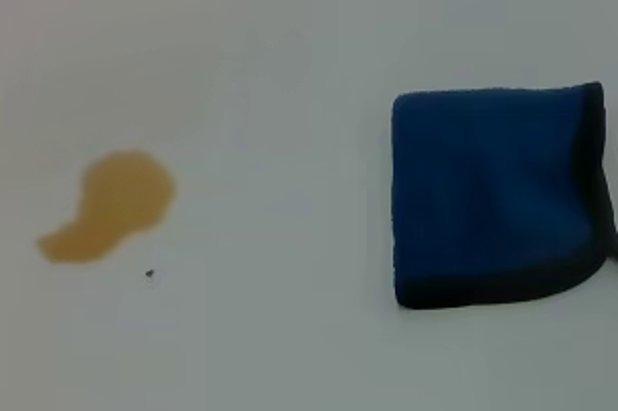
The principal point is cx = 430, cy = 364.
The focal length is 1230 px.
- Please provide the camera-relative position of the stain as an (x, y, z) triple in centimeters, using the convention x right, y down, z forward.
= (-15.8, -8.0, 61.9)
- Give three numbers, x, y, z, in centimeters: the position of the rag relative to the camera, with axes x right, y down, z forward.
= (3.0, -8.1, 59.5)
